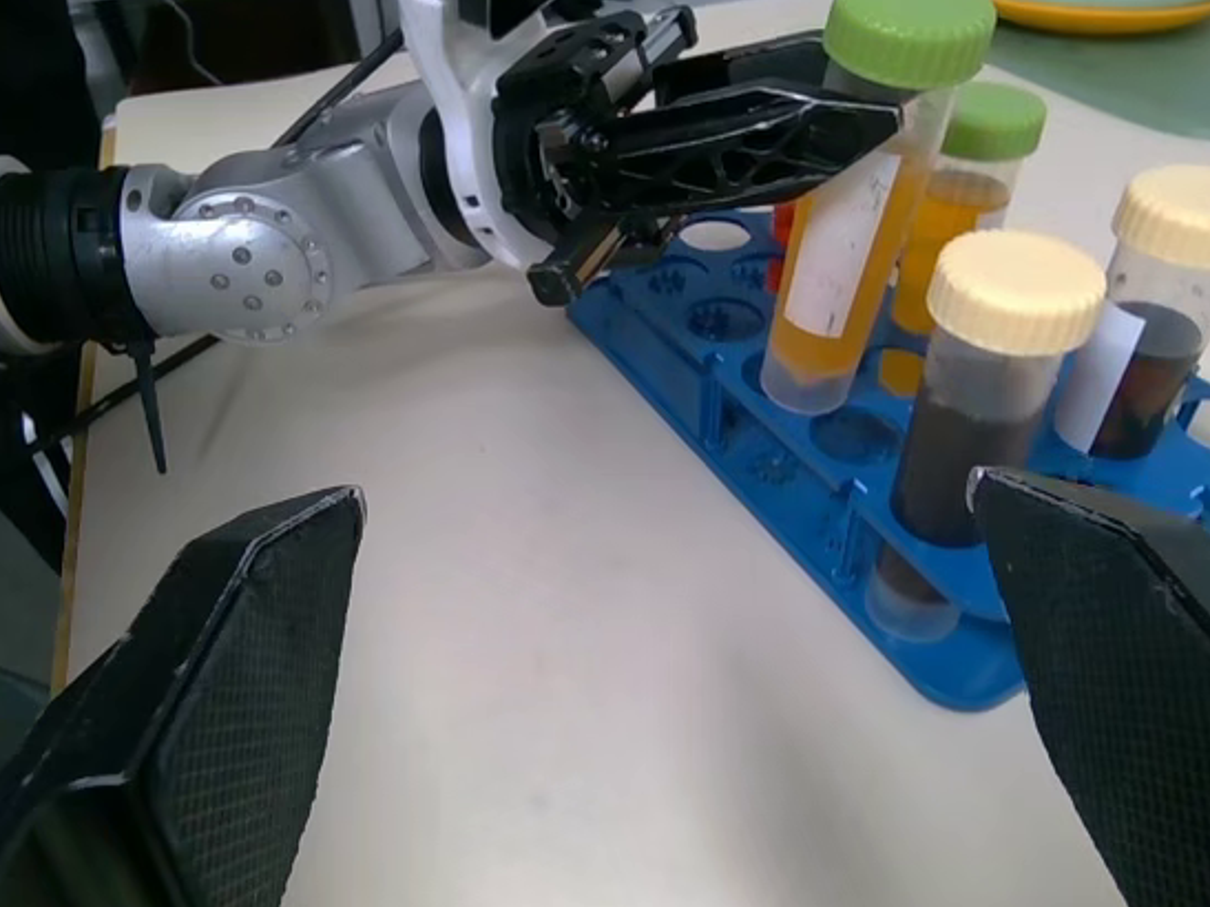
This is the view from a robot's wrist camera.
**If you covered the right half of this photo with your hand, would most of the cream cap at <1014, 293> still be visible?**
no

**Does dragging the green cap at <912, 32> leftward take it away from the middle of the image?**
no

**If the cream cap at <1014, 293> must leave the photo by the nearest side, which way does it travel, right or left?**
right

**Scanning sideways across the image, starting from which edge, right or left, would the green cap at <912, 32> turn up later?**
left

